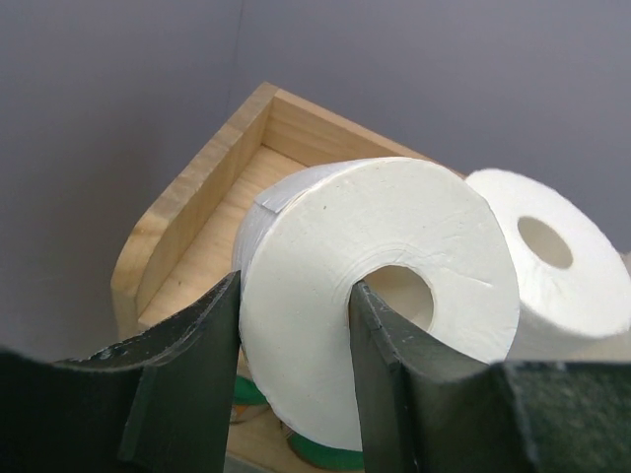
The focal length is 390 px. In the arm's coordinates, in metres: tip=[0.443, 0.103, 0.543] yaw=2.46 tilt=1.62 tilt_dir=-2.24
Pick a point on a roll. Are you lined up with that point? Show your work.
Roll: pixel (395, 222)
Going straight down, the gripper lands at: (298, 284)
Gap right in the picture ≈ 0.023 m
Gap up in the picture ≈ 0.006 m
Picture right, in the arm's axes = (cos(yaw), sin(yaw)) = (cos(2.46), sin(2.46)) = (-0.777, 0.630)
Picture up, in the arm's axes = (-sin(yaw), cos(yaw)) = (-0.630, -0.777)
Move = gap right · picture right + gap up · picture up = 0.023 · (-0.777, 0.630) + 0.006 · (-0.630, -0.777) = (-0.022, 0.010) m
Target = tip + move = (0.443, 0.103) + (-0.022, 0.010) = (0.421, 0.113) m
Length of the move = √((-0.022)² + 0.010²) = 0.024 m
Lined up (within 0.02 m)? 0.024 ≥ 0.02, so no
